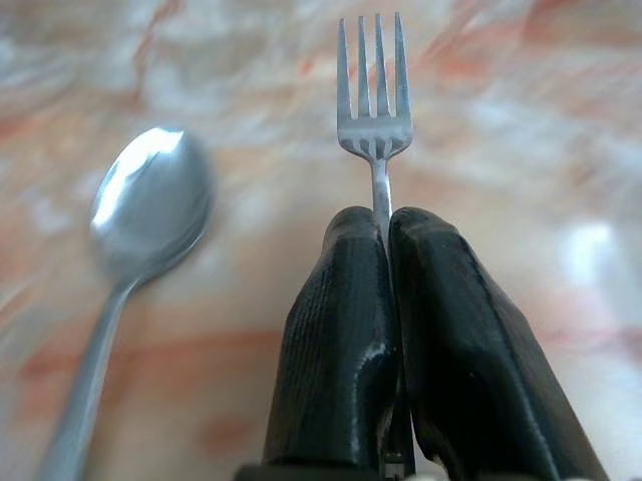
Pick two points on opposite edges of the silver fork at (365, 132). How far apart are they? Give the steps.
Physical size ~ 2.3 cm
Endpoints: (337, 132), (411, 132)
Size in the image = 411 - 337 = 74 px
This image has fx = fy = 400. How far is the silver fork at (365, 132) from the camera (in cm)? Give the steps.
Distance = focal length * physical size / size in the image = 400 * 2.3 / 74 = 12.4 cm
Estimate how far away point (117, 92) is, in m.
0.22
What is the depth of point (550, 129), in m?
0.19
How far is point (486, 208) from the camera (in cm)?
15.0
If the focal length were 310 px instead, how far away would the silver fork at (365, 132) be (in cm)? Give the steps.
Distance = focal length * physical size / size in the image = 310 * 2.3 / 74 = 9.6 cm
